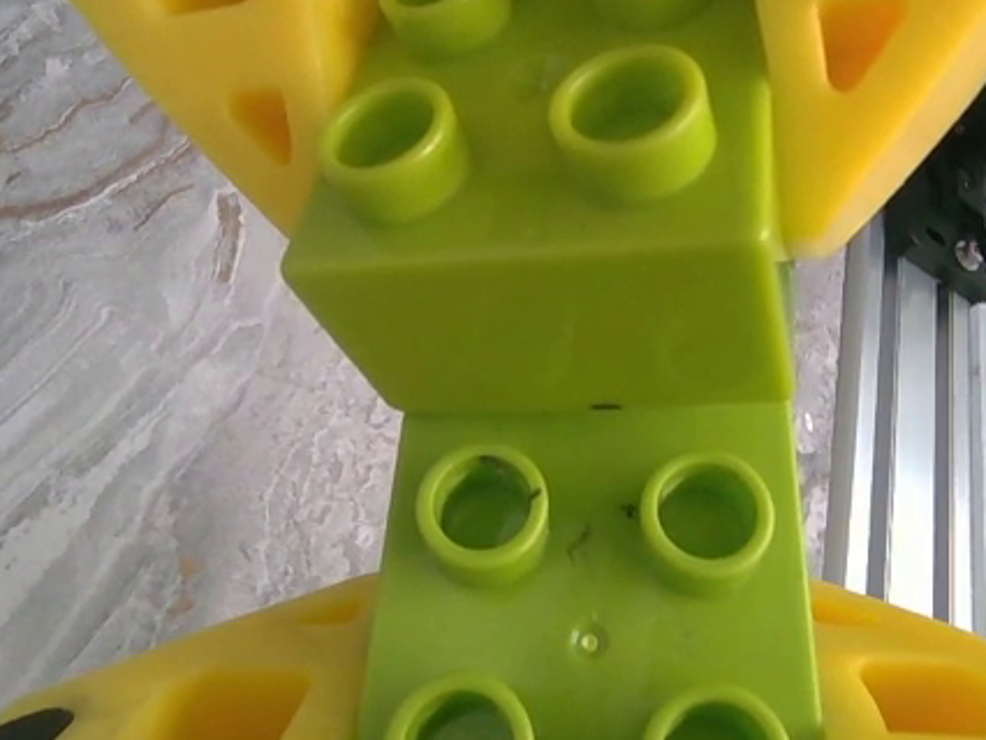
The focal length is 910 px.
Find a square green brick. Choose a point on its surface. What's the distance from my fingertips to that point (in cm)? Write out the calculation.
Where the fingertips would meet: at (577, 622), depth ≈ 9.3 cm
Square green brick: at (591, 655), depth ≈ 6.2 cm
Ahead = object depth - fingertip depth = 6.2 - 9.3 = -3.1 cm
Right of the fingertips ≈ 0.1 cm
Down from the fingertips ≈ -0.9 cm
Straight-line distance = √(ahead² + right² + down²) = √((-3.1)² + 0.1² + (-0.9)²) = 3.2 cm
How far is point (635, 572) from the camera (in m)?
0.07
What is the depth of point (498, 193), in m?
0.06
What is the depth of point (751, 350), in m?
0.06
